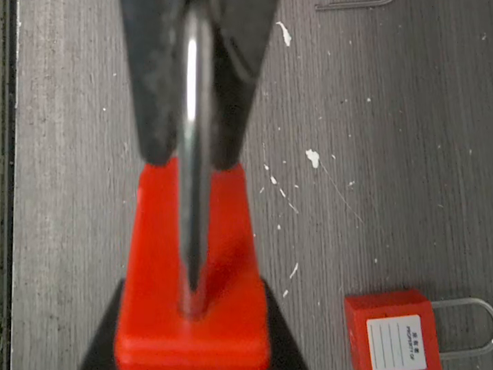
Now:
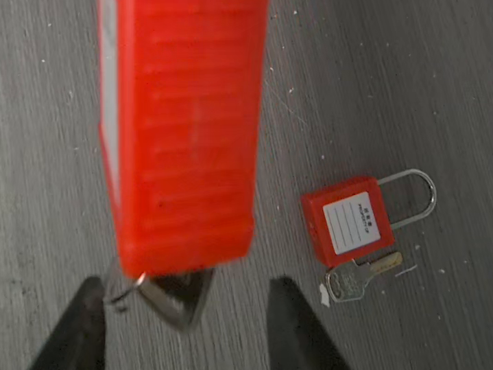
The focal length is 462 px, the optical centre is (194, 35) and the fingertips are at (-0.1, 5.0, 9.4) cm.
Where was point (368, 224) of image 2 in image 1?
[415, 350]
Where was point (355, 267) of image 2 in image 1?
out of view
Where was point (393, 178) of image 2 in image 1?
[452, 303]
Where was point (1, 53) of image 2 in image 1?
[66, 96]
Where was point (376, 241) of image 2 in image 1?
out of view
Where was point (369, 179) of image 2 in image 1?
[424, 300]
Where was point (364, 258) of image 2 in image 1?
out of view
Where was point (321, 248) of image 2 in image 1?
[359, 363]
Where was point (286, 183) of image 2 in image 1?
[331, 281]
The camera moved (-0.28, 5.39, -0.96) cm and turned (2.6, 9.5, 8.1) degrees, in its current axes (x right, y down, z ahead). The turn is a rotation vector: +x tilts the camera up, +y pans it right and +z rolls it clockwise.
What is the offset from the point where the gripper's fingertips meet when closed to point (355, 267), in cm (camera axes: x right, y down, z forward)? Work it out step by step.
Match in image 1: out of view, so can't triangulate
Depth ≈ 29.3 cm
Right of the camera ≈ 10.3 cm
Down from the camera ≈ 13.8 cm
From the fingertips = (right, down, depth) − fingertips = (10.3, 13.8, 29.3) − (-0.1, 5.0, 9.4) = (10.4, 8.8, 19.9) cm
Between the fingers? no
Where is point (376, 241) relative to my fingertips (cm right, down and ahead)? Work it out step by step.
Match in image 1: out of view, so can't triangulate
Depth ≈ 28.0 cm
Right of the camera ≈ 11.1 cm
Down from the camera ≈ 11.7 cm
From the fingertips = (right, down, depth) − fingertips = (11.1, 11.7, 28.0) − (-0.1, 5.0, 9.4) = (11.2, 6.7, 18.6) cm
Between the fingers? no
